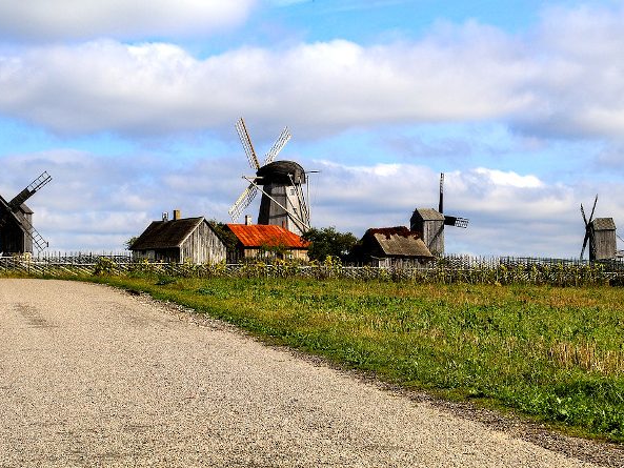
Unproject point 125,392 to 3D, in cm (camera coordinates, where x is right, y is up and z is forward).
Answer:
(-322, -274, 1522)

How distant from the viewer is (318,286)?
5500 cm

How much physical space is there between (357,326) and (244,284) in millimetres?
25314

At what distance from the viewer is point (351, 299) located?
136ft

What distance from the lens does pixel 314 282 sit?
60.7 meters

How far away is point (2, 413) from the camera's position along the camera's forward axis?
13.3 metres

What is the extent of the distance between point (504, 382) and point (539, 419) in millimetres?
3247

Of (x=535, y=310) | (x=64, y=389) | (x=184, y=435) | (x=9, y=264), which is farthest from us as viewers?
(x=9, y=264)

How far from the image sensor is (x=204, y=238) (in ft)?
246

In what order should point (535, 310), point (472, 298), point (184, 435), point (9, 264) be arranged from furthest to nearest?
1. point (9, 264)
2. point (472, 298)
3. point (535, 310)
4. point (184, 435)

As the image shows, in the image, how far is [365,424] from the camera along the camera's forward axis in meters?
12.6

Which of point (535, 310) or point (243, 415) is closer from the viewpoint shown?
point (243, 415)

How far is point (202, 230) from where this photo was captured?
246 feet

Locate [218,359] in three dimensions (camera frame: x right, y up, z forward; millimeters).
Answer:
(-2107, -2818, 19829)

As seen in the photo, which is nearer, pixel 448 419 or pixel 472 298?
pixel 448 419

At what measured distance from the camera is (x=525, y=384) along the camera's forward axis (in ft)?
53.5

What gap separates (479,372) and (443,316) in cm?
1505

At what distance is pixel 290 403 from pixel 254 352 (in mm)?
7026

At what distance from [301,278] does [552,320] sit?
35.2 m

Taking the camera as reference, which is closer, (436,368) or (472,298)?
(436,368)

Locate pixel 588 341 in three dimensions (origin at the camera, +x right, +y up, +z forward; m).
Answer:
(7.86, -3.05, 25.01)

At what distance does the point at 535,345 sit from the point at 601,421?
10161 millimetres

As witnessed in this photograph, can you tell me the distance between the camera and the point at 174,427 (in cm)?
1215
